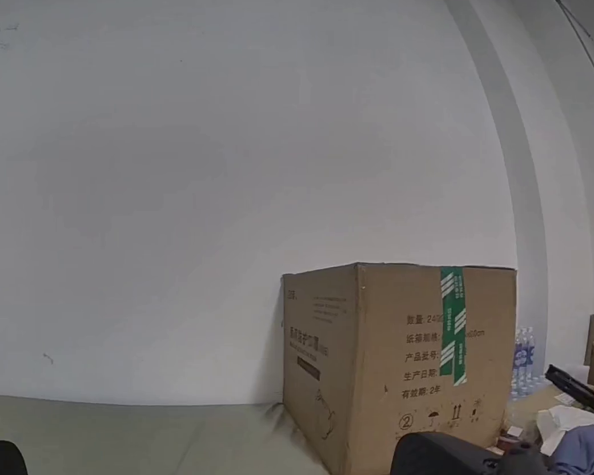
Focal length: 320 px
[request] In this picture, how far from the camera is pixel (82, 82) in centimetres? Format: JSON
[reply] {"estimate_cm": 113.0}
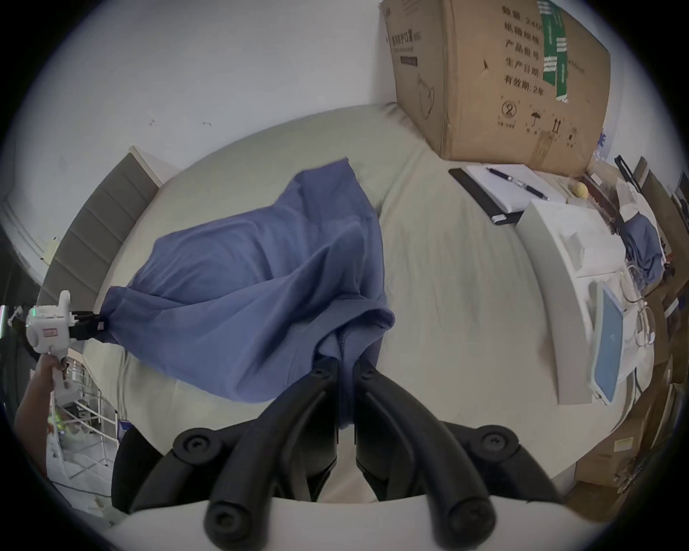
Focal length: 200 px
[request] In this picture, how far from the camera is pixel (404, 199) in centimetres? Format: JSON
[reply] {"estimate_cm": 32.0}
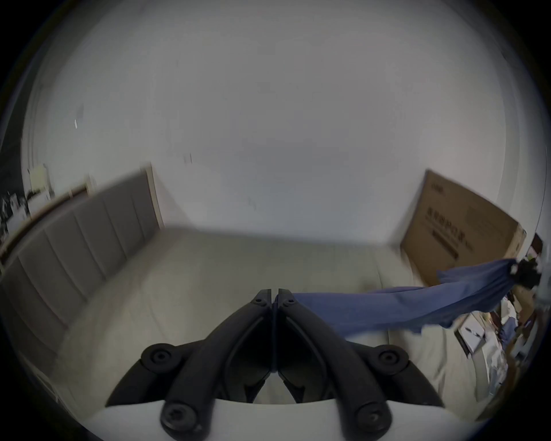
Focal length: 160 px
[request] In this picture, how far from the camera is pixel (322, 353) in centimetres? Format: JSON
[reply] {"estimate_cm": 4.9}
